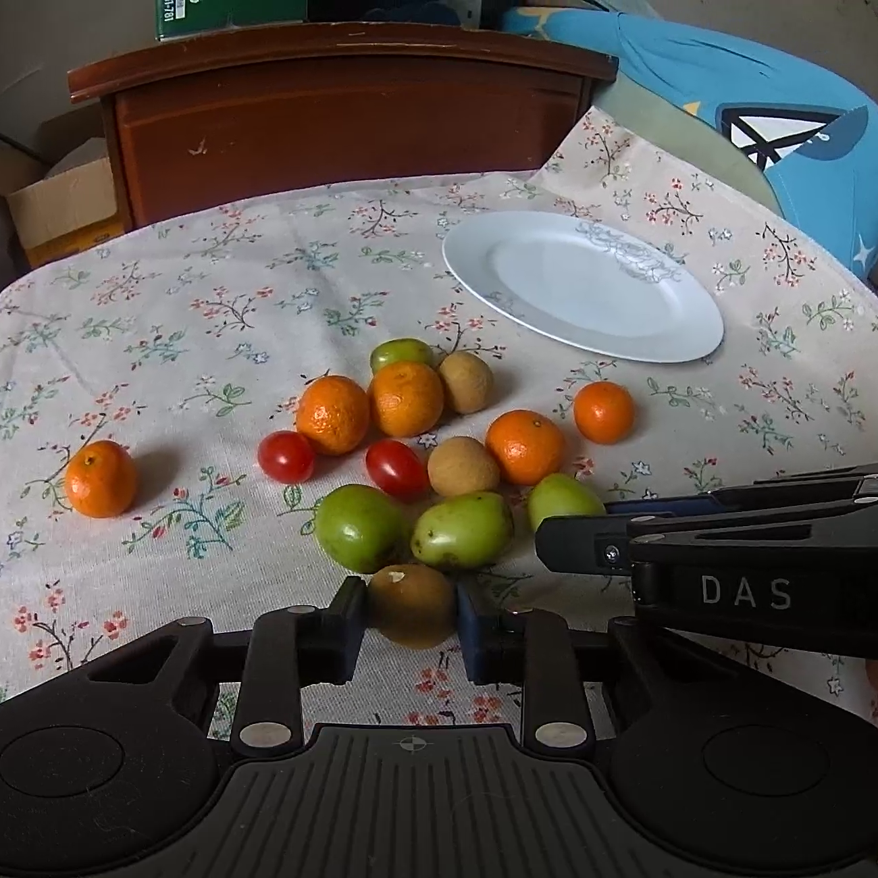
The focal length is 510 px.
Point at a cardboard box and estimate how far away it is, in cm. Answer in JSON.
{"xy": [62, 202], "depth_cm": 37.8}
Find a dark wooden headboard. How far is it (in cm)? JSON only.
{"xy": [340, 114], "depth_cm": 34.5}
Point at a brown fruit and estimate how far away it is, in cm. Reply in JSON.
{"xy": [409, 597], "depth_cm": 13.9}
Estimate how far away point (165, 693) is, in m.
0.07
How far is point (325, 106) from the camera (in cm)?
33.4
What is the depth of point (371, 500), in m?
0.17
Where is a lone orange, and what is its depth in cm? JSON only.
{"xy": [100, 478], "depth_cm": 17.4}
